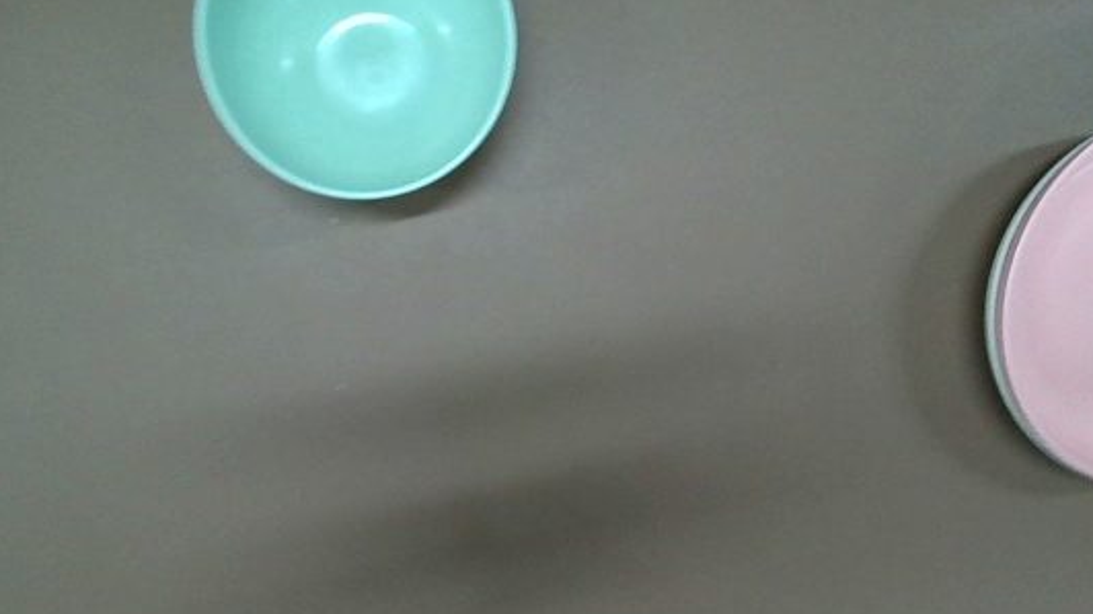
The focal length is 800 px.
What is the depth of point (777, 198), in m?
0.41
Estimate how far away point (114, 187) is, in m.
0.39
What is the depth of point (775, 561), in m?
0.44
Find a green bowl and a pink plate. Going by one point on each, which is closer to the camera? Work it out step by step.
Green bowl: pixel (352, 3), depth ≈ 37.7 cm
Pink plate: pixel (1083, 282), depth ≈ 42.4 cm
Depths: 37.7 < 42.4
Answer: green bowl
